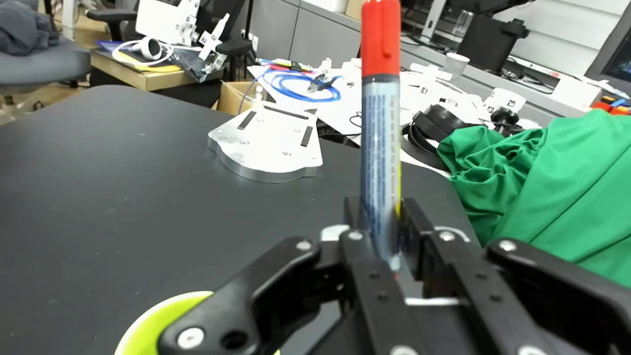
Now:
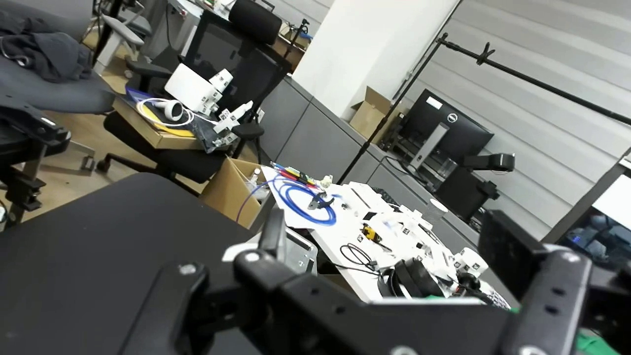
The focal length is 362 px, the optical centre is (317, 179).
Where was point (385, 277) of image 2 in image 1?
[406, 135]
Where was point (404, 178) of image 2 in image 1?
[418, 51]
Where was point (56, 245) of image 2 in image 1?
[2, 156]
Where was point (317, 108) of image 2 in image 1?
[308, 10]
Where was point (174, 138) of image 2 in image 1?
[160, 76]
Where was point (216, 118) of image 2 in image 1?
[198, 45]
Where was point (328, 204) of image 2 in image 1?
[329, 84]
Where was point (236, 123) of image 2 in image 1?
[218, 42]
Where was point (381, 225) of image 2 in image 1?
hidden
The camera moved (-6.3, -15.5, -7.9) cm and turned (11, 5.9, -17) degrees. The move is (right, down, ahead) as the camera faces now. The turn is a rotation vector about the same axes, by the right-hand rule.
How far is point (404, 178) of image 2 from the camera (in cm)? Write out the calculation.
In image 1: (418, 51)
Lens distortion: small
Without the rotation = (418, 51) rotated by (-11, -5.9, 17) degrees = (397, 153)
Disparity in y = 153 - 178 = -25 px
Pixels from centre = 153 - 179 = -26 px
Depth = (focal length * move down - pixels from centre * move ahead) / disparity = (362 * (-15.5) - (-26) * (-7.9)) / (-25) = (-5611 - 205.4) / (-25) = -5816.4 / (-25) = 232.7 cm
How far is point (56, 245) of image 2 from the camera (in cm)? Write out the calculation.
In image 1: (2, 156)
Lens distortion: small
Without the rotation = (2, 156) rotated by (-11, -5.9, 17) degrees = (-50, 121)
Disparity in y = 121 - 245 = -124 px
Pixels from centre = 121 - 179 = -58 px
Depth = (focal length * move down - pixels from centre * move ahead) / disparity = (362 * (-15.5) - (-58) * (-7.9)) / (-124) = (-5611 - 458.2) / (-124) = -6069.2 / (-124) = 48.9 cm
